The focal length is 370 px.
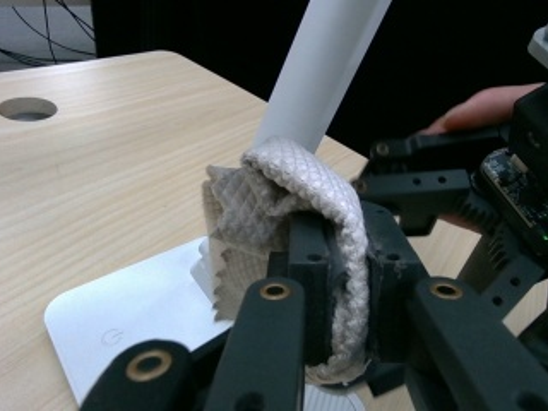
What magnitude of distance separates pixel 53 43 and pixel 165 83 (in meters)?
1.751

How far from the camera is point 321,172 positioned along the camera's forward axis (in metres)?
0.096

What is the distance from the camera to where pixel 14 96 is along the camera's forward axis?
0.411 m

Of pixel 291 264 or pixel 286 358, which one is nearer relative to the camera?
pixel 286 358

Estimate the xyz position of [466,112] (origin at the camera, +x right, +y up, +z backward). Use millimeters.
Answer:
(85, 41, -157)

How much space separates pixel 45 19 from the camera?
1809mm

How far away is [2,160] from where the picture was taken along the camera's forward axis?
0.335 meters

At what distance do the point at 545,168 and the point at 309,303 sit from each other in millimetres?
104

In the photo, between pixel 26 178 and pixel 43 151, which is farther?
pixel 43 151

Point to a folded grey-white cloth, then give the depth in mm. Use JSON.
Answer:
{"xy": [331, 197], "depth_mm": 90}

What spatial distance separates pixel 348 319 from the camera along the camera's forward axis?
0.266 feet

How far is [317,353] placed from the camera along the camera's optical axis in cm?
8.0

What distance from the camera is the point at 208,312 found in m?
0.240

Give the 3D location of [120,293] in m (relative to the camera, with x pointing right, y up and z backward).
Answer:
(-0.095, -0.055, -0.241)

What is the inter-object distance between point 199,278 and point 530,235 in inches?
7.60

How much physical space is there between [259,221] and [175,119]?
361mm

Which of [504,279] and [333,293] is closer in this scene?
[333,293]

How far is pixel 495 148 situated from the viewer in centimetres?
15.8
